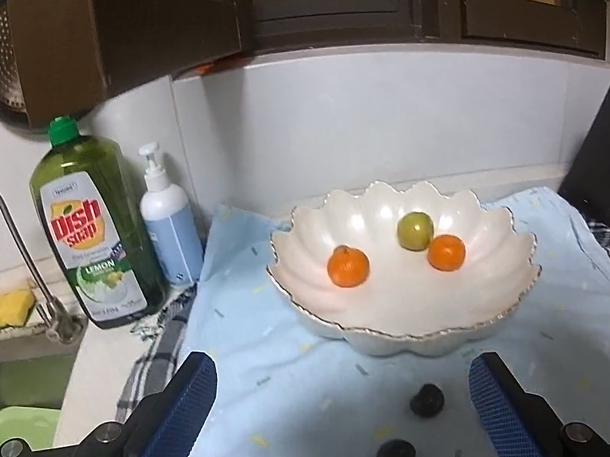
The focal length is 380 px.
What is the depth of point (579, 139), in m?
0.570
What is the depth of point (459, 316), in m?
0.371
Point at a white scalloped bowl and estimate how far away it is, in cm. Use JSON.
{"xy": [482, 323], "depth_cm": 29.2}
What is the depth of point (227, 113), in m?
0.420
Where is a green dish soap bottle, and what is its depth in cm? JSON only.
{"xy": [99, 231], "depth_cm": 33.7}
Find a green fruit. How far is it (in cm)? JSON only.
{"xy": [414, 231], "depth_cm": 45.6}
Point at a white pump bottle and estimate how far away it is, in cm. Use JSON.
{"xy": [169, 219], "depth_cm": 39.5}
